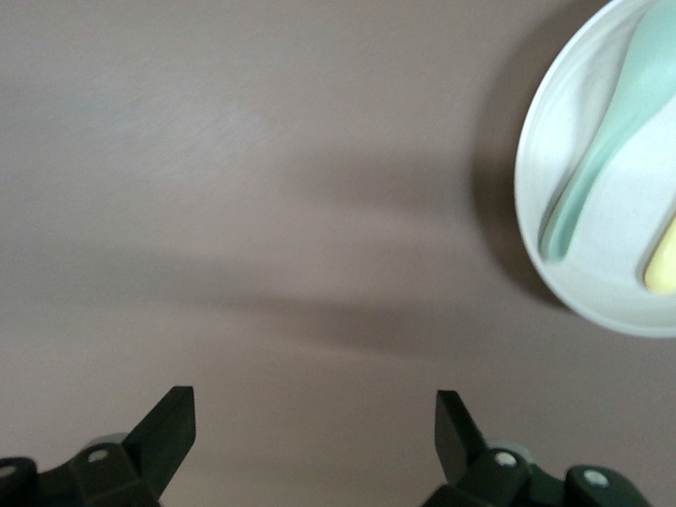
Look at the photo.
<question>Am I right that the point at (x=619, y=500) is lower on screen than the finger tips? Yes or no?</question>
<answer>yes</answer>
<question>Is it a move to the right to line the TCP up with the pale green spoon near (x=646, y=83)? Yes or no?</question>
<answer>yes</answer>
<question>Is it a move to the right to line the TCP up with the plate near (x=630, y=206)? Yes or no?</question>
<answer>yes</answer>
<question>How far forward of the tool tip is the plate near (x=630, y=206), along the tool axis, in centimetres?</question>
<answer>9.1 cm</answer>
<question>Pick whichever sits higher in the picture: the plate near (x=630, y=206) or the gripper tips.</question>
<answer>the plate near (x=630, y=206)</answer>
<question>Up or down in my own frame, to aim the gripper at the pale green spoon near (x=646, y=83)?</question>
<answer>up</answer>
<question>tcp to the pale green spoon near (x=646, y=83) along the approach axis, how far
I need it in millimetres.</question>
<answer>75 mm</answer>
